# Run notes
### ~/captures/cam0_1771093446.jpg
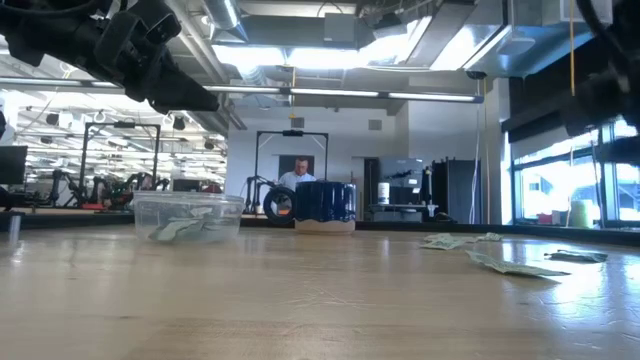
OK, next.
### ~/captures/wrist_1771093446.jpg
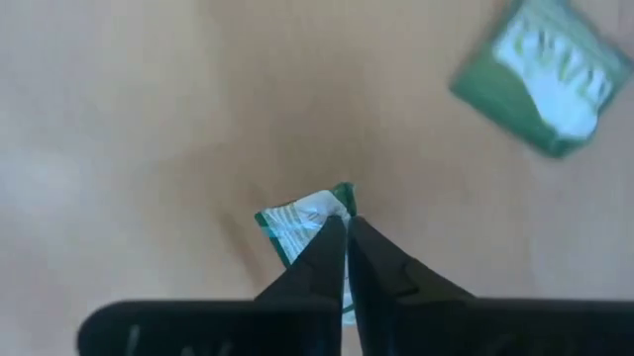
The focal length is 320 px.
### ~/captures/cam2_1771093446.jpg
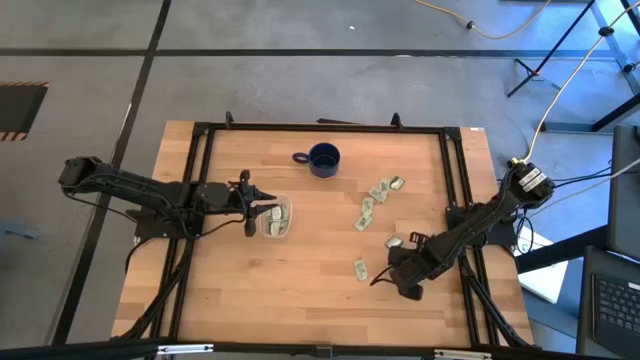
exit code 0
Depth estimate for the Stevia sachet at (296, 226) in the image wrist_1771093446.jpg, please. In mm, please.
112 millimeters
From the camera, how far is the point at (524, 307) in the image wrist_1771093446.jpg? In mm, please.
34 millimeters
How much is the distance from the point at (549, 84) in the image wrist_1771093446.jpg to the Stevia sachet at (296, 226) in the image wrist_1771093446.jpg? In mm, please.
92 millimeters
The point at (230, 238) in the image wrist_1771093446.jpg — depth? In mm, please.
118 millimeters
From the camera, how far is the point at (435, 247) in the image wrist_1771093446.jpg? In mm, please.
114 millimeters
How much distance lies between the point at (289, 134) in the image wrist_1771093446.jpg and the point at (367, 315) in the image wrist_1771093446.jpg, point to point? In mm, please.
60 millimeters
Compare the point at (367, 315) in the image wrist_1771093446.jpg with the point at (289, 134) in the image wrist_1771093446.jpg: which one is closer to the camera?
the point at (367, 315) in the image wrist_1771093446.jpg
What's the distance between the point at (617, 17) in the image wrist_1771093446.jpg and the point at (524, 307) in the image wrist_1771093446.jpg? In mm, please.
107 millimeters
